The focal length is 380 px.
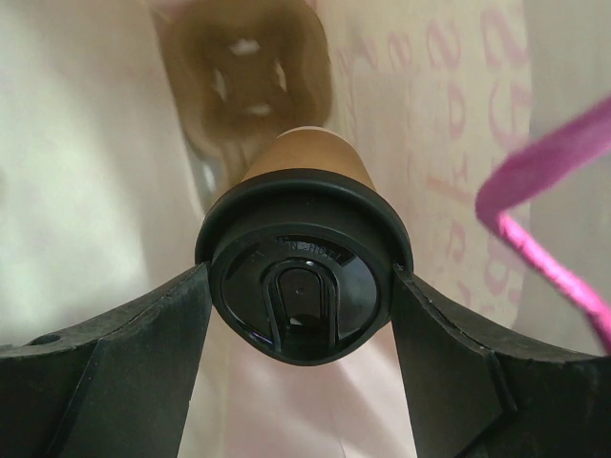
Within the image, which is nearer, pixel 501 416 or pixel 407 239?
pixel 501 416

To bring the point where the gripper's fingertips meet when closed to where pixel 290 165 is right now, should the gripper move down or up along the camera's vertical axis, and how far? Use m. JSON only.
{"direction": "up", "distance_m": 0.042}

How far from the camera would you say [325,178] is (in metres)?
0.13

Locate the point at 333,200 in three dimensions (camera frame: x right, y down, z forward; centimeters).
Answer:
(0.7, -0.9, 13.4)

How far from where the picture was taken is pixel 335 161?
15.9 cm

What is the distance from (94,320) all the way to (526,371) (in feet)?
0.29

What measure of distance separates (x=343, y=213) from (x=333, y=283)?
0.087 ft

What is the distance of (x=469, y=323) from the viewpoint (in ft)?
0.28

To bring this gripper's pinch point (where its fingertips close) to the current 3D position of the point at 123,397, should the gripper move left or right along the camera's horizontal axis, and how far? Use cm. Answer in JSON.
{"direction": "left", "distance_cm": 3.5}

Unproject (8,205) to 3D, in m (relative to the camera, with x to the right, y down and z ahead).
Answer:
(-0.183, -0.013, 0.223)

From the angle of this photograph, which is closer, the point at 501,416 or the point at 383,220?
the point at 501,416

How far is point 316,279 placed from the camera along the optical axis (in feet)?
0.46

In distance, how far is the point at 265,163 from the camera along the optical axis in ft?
0.52

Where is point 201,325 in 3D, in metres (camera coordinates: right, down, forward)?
(-0.039, 0.035, 0.133)

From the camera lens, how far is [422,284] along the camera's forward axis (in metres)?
0.12

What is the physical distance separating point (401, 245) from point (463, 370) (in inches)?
2.78

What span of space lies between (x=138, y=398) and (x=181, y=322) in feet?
0.09

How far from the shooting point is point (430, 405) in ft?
0.31

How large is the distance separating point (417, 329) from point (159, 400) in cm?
7.2

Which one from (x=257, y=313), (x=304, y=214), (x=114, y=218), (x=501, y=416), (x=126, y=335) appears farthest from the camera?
(x=114, y=218)

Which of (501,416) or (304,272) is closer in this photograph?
(501,416)

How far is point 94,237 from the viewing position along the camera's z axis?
0.850 feet

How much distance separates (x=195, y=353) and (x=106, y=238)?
0.589 feet

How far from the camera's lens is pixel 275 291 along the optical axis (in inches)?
5.65

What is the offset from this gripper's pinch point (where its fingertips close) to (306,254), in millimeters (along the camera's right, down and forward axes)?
(3, -9, -17)

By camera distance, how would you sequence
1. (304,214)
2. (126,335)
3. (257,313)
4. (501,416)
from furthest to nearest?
(257,313), (304,214), (126,335), (501,416)

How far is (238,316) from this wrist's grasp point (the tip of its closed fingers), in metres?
0.03
